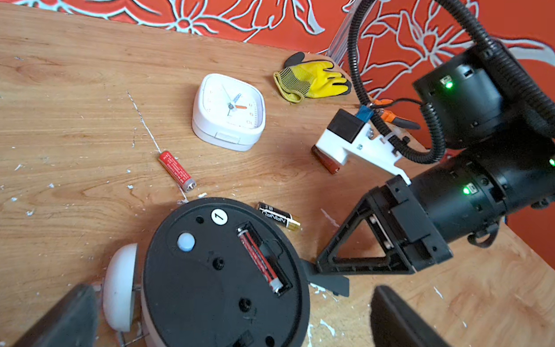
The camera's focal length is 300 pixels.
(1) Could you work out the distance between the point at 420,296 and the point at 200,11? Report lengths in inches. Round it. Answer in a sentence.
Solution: A straight line from the point at 420,296 to the point at 200,11 would be 22 in long.
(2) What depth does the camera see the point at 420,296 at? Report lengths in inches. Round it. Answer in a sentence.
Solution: Along the camera's viewing axis, the point at 420,296 is 14 in out.
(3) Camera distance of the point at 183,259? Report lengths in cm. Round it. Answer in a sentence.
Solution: The estimated depth of the point at 183,259 from the camera is 20 cm.
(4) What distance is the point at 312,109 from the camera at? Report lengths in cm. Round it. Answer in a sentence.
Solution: The camera is separated from the point at 312,109 by 55 cm.
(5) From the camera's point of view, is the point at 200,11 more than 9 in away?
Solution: Yes
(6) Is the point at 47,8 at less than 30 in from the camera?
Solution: Yes
